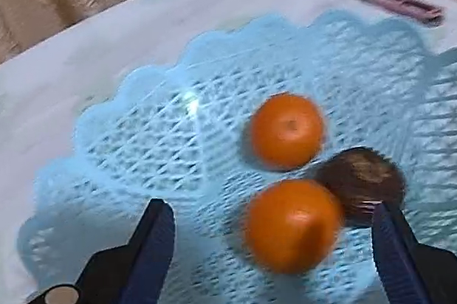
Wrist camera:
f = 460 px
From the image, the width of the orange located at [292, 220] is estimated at 3.8 cm.
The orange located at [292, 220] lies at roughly 16.7 cm from the camera.
